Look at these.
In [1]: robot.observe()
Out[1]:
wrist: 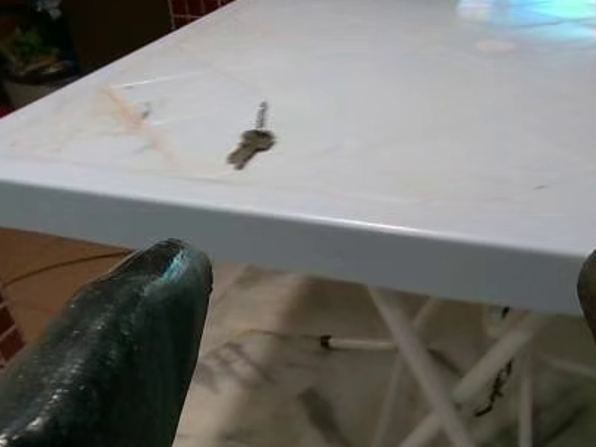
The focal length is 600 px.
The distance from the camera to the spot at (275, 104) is 51 centimetres.
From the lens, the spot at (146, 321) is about 8 centimetres away.
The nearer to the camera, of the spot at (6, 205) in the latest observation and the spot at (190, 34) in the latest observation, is the spot at (6, 205) in the latest observation.
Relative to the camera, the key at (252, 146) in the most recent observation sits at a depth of 43 centimetres.
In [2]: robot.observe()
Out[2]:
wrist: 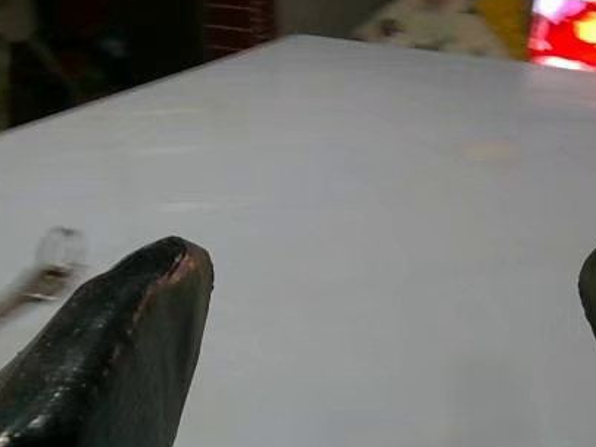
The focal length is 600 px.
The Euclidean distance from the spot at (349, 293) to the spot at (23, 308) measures 16 centimetres.
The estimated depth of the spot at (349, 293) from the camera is 31 centimetres.
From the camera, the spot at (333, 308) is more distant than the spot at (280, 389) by 5 centimetres.
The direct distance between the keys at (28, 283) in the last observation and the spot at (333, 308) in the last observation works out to 16 centimetres.
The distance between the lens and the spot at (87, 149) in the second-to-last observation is 45 centimetres.
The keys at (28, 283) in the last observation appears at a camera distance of 32 centimetres.
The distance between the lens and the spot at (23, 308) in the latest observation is 30 centimetres.
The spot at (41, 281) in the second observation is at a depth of 32 centimetres.
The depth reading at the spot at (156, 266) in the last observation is 8 centimetres.
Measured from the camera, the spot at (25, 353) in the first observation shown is 7 centimetres away.
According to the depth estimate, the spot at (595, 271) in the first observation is 9 centimetres from the camera.
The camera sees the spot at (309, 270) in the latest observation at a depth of 33 centimetres.
